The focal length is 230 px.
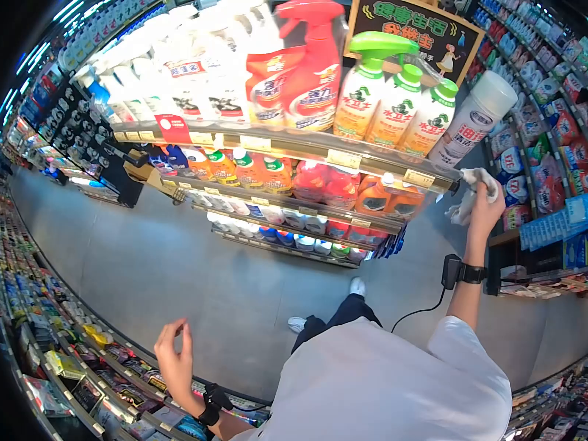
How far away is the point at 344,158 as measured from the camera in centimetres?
42.3

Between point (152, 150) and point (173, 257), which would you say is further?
point (173, 257)

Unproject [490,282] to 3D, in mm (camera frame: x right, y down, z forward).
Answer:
(1587, 508, 1271)

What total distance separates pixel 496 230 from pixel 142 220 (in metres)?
3.161

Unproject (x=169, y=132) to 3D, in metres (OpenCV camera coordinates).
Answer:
(-0.320, -0.218, 0.474)

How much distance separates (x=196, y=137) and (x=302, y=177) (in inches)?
11.85

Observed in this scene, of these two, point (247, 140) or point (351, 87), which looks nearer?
point (351, 87)

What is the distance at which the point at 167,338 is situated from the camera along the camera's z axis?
1.003 feet

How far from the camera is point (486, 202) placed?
0.316 m

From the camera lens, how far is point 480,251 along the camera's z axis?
316mm

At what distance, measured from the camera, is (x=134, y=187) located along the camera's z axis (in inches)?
63.88

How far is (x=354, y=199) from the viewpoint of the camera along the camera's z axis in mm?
657

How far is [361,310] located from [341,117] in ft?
1.994

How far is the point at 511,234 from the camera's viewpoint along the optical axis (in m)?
1.157

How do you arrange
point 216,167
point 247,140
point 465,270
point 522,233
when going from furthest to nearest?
1. point 522,233
2. point 216,167
3. point 247,140
4. point 465,270

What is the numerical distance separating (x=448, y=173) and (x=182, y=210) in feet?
5.848

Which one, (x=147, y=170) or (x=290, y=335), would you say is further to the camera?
(x=290, y=335)

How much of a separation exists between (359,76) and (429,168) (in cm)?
23.9

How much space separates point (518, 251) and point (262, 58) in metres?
1.872

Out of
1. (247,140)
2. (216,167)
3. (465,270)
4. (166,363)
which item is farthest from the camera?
(216,167)

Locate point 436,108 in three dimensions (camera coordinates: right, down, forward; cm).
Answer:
(20.9, -17.4, 26.2)

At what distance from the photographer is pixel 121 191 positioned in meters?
1.531

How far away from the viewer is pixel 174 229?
5.220 ft
